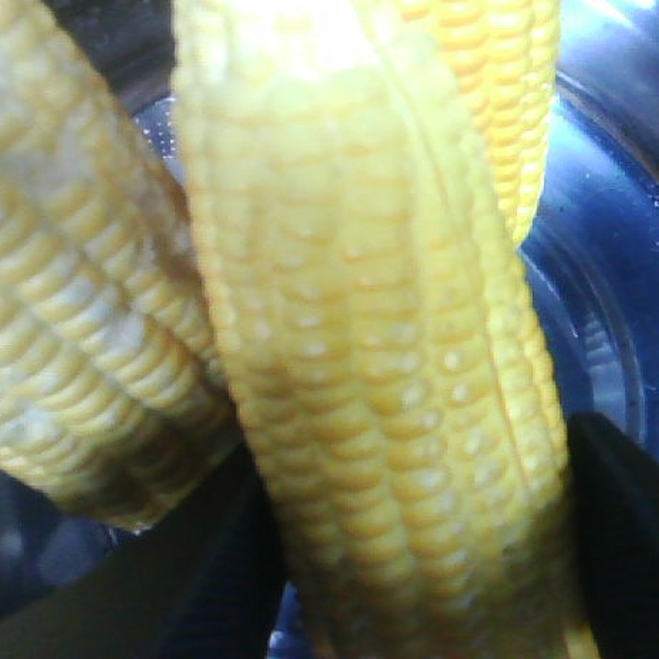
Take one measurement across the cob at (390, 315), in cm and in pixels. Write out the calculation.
Actual size ≈ 3.8 cm
Edge pixels: (221, 355), (524, 284)
Apparent size = √((524 - 221)² + (355 - 284)²) = 311 px
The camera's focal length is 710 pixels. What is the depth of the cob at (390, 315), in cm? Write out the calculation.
Distance = focal length × actual size / apparent size = 710 × 3.8 / 311 = 8.7 cm
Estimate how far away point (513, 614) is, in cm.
9.3
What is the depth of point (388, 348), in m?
0.080
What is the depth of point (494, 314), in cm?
8.6
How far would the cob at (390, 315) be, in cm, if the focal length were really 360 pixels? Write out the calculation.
Distance = focal length × actual size / apparent size = 360 × 3.8 / 311 = 4.4 cm
